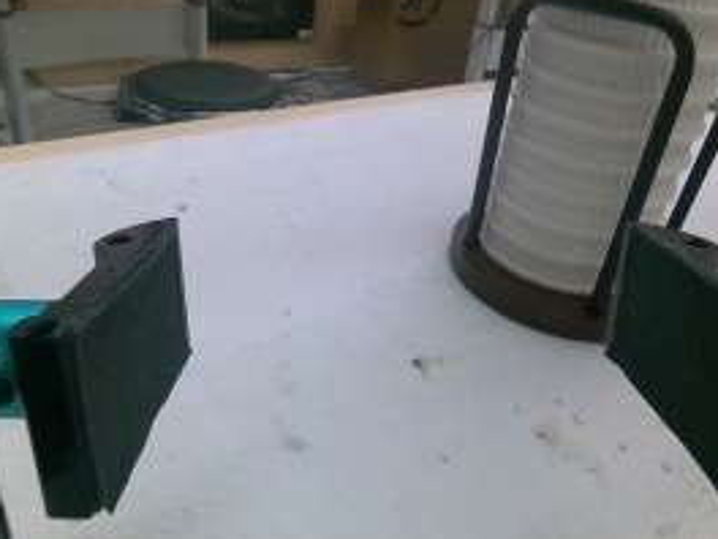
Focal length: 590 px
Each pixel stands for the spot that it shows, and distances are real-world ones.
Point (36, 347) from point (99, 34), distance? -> 194.0cm
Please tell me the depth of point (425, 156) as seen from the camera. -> 40.4cm
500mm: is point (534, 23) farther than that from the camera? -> No
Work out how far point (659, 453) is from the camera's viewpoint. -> 20.2cm
